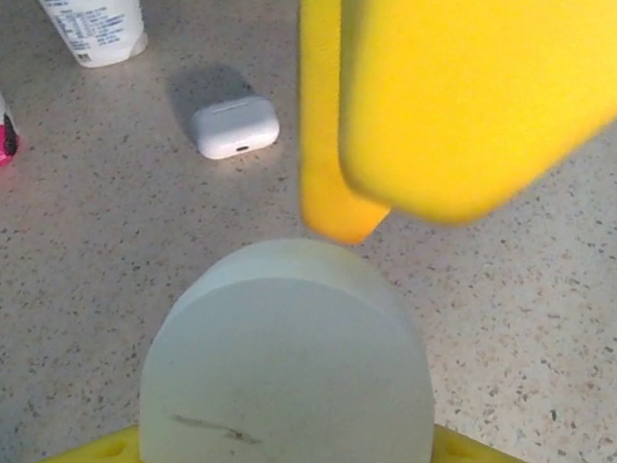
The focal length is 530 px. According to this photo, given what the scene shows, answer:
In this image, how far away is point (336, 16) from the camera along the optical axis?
126 mm

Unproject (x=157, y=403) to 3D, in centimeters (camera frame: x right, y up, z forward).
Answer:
(-2.0, -2.3, 6.7)

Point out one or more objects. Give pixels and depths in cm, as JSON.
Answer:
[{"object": "white case", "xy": [236, 128], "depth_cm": 36.1}]

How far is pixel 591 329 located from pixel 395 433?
258 mm

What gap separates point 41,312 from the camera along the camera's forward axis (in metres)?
0.307

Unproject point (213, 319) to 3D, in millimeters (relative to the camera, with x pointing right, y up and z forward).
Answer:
(-12, -11, 64)

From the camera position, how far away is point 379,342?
6.4cm

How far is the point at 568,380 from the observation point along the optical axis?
26.7 centimetres

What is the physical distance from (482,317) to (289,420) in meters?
0.246

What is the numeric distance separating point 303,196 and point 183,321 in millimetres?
64

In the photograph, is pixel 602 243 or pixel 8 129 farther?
pixel 8 129

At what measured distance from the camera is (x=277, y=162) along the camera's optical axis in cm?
36.8

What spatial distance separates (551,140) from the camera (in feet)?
0.155

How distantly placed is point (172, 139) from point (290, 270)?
0.346m

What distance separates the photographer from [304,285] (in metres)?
0.064

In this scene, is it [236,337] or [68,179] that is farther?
[68,179]

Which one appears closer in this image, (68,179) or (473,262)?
(473,262)

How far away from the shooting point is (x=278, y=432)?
0.065 meters
